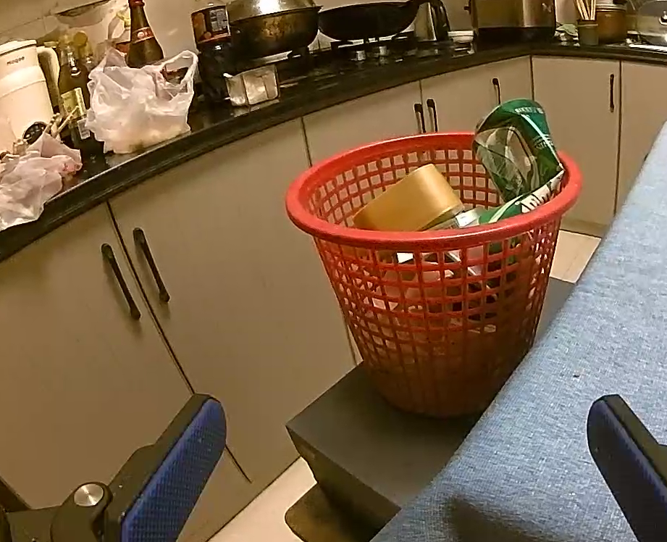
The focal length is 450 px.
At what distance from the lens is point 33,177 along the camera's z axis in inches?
18.79

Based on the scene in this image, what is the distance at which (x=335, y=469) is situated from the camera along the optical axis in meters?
0.332

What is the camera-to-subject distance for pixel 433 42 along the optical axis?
1.547 meters

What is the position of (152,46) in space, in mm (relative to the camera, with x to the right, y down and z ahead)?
(-363, -420, 727)

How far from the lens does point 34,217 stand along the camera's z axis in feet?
1.586

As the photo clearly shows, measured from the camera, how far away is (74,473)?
23.80 inches

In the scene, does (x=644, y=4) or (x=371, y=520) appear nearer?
(x=371, y=520)

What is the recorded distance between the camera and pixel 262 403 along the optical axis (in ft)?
2.945

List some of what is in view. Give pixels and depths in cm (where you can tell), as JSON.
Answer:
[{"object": "crumpled green bag", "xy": [516, 150], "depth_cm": 27.7}, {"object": "red mesh basket", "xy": [410, 295]}, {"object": "stool", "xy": [381, 440], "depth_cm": 33.3}, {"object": "brown tape roll", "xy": [410, 205], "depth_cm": 25.8}]

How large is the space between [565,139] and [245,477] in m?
1.573

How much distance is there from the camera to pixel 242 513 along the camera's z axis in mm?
917

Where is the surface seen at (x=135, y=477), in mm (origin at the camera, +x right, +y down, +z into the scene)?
(-42, 41, 78)

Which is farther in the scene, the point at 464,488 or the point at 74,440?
the point at 74,440

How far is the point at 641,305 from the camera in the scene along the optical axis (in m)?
0.212

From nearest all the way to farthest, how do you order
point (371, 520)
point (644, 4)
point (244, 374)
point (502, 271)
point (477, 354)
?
point (502, 271)
point (477, 354)
point (371, 520)
point (244, 374)
point (644, 4)

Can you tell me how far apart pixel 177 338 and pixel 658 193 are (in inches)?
28.05

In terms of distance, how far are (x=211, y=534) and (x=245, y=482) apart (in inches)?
6.23

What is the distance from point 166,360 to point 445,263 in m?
0.606
